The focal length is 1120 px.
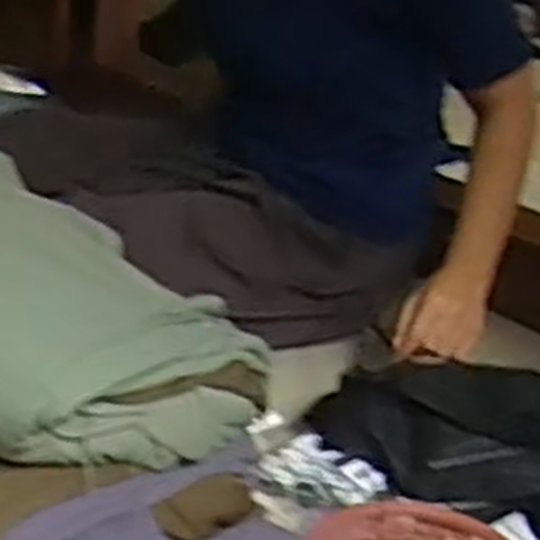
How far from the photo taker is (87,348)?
2.177 feet

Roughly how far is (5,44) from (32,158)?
639mm

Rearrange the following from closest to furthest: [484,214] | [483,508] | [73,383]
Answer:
[73,383]
[483,508]
[484,214]

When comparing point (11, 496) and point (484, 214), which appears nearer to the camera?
point (11, 496)

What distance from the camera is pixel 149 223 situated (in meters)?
1.248

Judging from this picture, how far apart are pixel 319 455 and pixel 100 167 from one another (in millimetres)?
417

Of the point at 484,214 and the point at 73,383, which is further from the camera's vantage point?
the point at 484,214

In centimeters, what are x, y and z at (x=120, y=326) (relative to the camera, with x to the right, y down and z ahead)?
(-9.1, 3.5, 67.9)

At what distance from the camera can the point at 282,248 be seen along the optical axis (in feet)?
4.097

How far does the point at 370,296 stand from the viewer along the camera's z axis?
124.0 cm

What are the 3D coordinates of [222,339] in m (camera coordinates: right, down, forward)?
(-0.032, 0.046, 0.750)

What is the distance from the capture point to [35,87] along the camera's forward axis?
1863 mm

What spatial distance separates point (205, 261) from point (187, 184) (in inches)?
3.56

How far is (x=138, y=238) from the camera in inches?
49.18

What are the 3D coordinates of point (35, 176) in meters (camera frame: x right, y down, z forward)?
(-0.265, -0.105, 1.242)

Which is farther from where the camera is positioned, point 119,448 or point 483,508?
point 483,508

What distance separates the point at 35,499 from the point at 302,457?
0.428 meters

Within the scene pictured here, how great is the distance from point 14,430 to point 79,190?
0.638 m

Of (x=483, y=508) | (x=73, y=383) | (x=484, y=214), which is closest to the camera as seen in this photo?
(x=73, y=383)

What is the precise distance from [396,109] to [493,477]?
39.2 centimetres

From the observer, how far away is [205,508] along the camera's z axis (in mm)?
762

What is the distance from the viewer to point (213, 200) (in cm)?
123.7

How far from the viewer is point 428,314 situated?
112.3 centimetres
